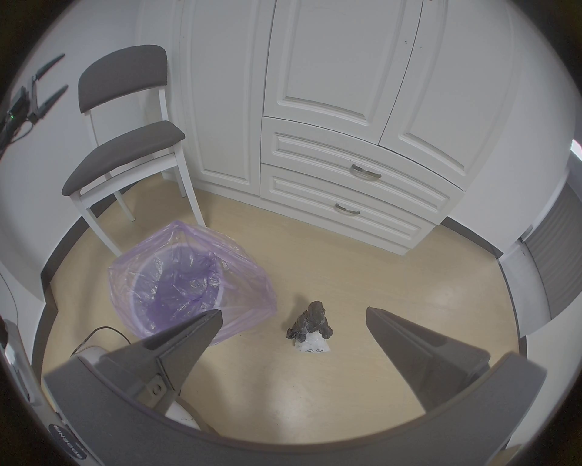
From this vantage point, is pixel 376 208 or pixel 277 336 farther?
pixel 376 208

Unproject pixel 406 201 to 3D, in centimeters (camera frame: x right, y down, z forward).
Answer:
(44.0, -12.1, 50.7)

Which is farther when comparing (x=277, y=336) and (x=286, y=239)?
(x=286, y=239)

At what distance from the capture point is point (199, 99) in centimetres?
45.3

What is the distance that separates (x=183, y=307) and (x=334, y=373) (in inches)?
19.10

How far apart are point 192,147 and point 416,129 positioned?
914 millimetres

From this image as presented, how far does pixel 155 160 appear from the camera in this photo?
32.3 centimetres

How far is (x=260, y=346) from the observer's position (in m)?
0.417

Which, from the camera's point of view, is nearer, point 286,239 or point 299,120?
point 299,120

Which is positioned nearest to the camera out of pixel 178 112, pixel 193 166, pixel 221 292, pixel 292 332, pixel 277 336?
pixel 221 292

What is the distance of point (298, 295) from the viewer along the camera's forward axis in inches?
21.42

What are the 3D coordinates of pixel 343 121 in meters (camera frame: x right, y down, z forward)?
(0.162, -0.343, 0.408)

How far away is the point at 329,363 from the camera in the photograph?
40.4 cm

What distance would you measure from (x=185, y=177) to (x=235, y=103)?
31.9cm

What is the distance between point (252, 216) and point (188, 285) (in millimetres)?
477

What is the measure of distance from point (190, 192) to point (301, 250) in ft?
1.596

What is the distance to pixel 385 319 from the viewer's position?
70 millimetres

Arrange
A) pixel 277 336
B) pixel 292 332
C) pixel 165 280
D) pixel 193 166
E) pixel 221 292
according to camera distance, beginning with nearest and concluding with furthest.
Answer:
pixel 221 292
pixel 165 280
pixel 292 332
pixel 277 336
pixel 193 166

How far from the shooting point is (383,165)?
0.455 metres

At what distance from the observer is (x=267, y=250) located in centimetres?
65.1

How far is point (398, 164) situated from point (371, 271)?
0.451 metres

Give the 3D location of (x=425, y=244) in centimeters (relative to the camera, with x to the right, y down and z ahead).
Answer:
(86.5, 7.3, 82.1)

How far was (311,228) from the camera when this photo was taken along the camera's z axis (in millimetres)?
768
